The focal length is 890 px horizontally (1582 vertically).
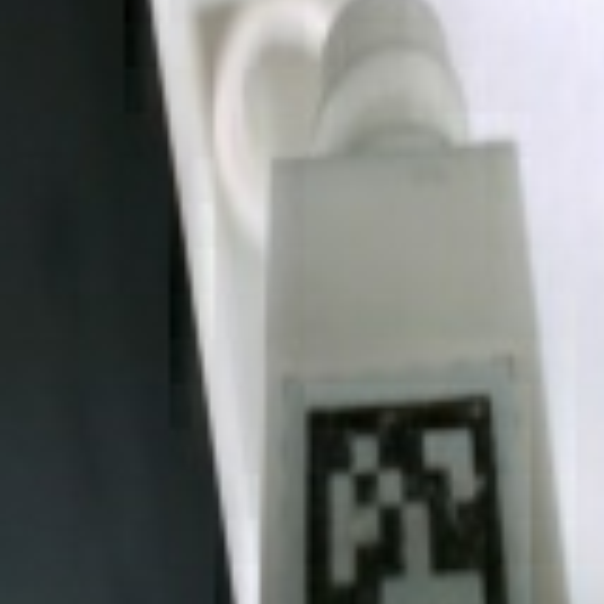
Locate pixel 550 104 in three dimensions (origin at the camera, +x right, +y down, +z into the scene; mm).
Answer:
(63, -28, 225)

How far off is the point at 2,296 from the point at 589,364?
0.154 meters

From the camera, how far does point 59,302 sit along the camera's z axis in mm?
232

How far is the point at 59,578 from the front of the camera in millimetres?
247

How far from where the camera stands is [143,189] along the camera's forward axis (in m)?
0.227

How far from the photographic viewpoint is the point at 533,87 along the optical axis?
224 millimetres

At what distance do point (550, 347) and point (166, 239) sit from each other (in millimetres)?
103

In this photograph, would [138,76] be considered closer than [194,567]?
Yes

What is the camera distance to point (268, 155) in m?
0.226

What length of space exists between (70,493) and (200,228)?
5.5cm

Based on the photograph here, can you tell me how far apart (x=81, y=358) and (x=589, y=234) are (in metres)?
0.134

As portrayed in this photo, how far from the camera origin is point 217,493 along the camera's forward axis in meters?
0.243

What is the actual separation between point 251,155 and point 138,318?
38 mm

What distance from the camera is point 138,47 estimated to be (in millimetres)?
220

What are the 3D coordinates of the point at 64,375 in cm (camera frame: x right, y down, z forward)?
(-6.1, 1.1, 23.6)

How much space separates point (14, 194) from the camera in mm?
226

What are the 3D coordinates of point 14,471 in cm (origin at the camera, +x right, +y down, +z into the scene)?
(-7.6, 2.5, 24.0)

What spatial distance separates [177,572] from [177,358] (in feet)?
0.118

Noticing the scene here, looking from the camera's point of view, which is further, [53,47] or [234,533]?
[234,533]

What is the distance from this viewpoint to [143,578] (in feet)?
0.813
